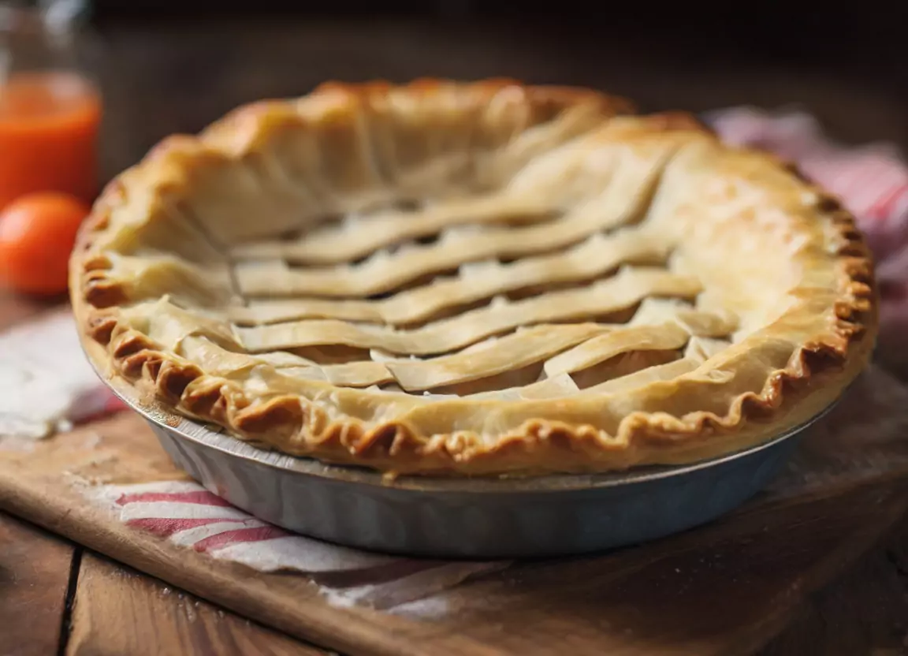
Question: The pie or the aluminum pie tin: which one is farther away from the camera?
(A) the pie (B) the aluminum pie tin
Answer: A

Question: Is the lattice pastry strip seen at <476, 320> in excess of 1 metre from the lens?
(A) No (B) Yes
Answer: A

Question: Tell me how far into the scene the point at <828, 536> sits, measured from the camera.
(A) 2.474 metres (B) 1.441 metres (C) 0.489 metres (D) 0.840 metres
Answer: C

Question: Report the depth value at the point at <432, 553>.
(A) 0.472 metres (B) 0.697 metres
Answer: A

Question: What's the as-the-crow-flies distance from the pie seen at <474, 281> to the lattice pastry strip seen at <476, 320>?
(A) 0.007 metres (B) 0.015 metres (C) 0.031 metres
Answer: C

